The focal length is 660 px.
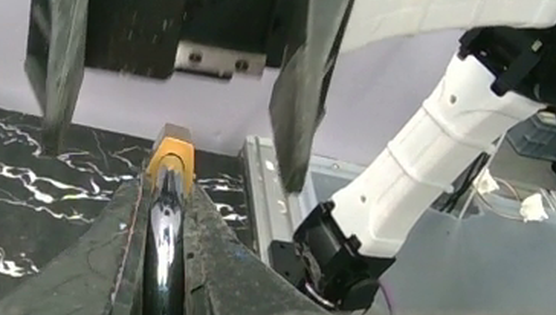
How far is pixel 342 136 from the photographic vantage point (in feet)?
3.141

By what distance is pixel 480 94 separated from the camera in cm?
54.4

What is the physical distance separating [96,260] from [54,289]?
0.013m

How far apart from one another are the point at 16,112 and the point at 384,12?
0.555 metres

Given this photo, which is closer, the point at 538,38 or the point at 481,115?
the point at 538,38

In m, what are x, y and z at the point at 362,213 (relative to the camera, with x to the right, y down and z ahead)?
(0.074, 0.049, 0.621)

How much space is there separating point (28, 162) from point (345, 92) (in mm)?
425

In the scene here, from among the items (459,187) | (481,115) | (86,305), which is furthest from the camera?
(459,187)

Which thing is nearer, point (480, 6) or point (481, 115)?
point (480, 6)

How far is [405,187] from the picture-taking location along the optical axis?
0.592m

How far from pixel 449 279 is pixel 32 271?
0.513 metres

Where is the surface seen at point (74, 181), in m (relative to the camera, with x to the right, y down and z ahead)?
(-0.239, 0.028, 0.753)

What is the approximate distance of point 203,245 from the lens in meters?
0.104

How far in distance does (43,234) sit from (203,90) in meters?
0.291

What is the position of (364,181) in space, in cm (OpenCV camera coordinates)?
(7.5, 2.1, 62.0)

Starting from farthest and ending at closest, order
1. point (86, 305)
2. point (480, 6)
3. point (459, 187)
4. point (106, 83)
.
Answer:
point (459, 187) > point (106, 83) > point (480, 6) > point (86, 305)

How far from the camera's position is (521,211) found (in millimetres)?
1045

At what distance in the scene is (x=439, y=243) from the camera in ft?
3.025

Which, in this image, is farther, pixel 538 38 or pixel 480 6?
pixel 538 38

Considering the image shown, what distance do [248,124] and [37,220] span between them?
33.4cm

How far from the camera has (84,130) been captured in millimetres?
824

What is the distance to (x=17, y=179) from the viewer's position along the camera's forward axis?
0.717 m

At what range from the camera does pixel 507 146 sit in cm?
278.2
